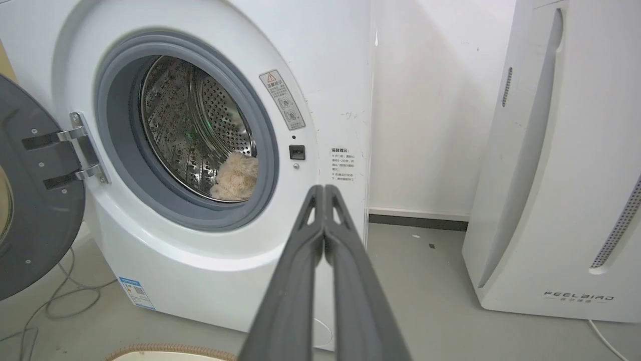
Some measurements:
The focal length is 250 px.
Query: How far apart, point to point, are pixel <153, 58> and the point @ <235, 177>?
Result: Around 26.6 cm.
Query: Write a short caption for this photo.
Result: Gripper facing an open front-loading washer
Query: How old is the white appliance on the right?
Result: Can't tell from the photo.
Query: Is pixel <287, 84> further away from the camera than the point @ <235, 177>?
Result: No.
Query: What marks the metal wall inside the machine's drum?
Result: Lots of small round holes
